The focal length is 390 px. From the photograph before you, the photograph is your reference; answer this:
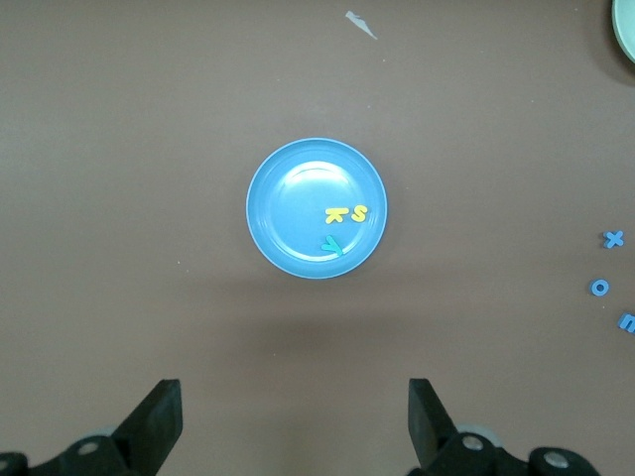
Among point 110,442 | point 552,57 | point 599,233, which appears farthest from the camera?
point 599,233

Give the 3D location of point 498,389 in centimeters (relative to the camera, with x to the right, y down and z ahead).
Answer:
(27.8, 23.0, 59.6)

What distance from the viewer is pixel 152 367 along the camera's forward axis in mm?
597

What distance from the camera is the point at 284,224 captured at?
559 mm

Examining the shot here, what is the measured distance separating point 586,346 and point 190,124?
681mm

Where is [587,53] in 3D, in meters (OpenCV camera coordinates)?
(0.370, -0.262, 0.528)

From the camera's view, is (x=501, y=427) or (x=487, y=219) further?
(x=501, y=427)

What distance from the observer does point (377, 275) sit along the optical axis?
0.574m

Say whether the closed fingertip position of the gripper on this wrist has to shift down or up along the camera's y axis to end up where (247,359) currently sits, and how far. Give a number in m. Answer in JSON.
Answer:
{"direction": "down", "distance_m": 0.119}

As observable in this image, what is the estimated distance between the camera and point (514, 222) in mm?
562

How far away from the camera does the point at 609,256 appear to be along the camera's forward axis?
56.8 cm

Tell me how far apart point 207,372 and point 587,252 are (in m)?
0.604

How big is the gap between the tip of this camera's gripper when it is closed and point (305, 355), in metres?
0.442

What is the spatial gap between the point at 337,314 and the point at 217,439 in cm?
28.3

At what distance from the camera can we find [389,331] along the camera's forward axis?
1.920ft

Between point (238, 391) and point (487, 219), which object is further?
point (238, 391)

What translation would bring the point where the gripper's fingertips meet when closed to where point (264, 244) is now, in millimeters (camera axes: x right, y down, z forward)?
(-70, -59, 388)

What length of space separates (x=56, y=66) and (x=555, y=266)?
0.778 metres

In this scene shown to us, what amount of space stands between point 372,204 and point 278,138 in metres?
0.165

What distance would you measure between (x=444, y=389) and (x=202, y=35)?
2.073 feet

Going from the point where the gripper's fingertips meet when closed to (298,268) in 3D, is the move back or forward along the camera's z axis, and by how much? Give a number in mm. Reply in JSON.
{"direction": "forward", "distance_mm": 392}

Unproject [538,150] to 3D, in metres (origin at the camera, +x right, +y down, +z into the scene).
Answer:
(0.313, -0.132, 0.548)

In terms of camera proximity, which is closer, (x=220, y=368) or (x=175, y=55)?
(x=175, y=55)

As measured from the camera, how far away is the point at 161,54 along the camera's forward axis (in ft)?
1.756

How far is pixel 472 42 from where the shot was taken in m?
0.528

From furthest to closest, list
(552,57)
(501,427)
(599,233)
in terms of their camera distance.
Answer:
(501,427), (599,233), (552,57)

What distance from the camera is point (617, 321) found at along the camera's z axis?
0.581 metres
